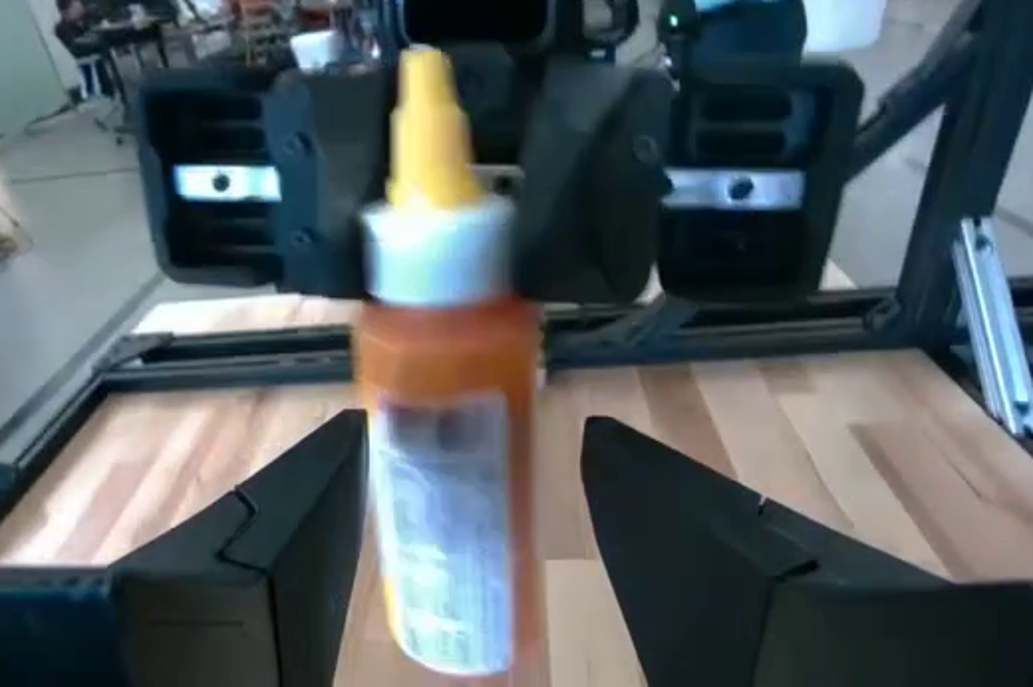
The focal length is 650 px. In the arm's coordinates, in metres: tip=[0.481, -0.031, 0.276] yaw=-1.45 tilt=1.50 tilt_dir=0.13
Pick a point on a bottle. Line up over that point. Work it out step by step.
Bottle: pixel (445, 467)
Where the gripper would land: (488, 446)
Gap right in the image ≈ -0.008 m
Gap up in the image ≈ 0.003 m
Image right, in the arm's axes = (cos(yaw), sin(yaw)) = (cos(-1.45), sin(-1.45)) = (0.121, -0.993)
Image up, in the arm's axes = (-sin(yaw), cos(yaw)) = (0.993, 0.121)
Move = gap right · image right + gap up · image up = -0.008 · (0.121, -0.993) + 0.003 · (0.993, 0.121) = (0.002, 0.008) m
Target = tip + move = (0.481, -0.031) + (0.002, 0.008) = (0.483, -0.023) m
Length of the move = √(0.002² + 0.008²) = 0.008 m
Lined up before the move (within 0.02 m)? 0.008 < 0.02, so yes
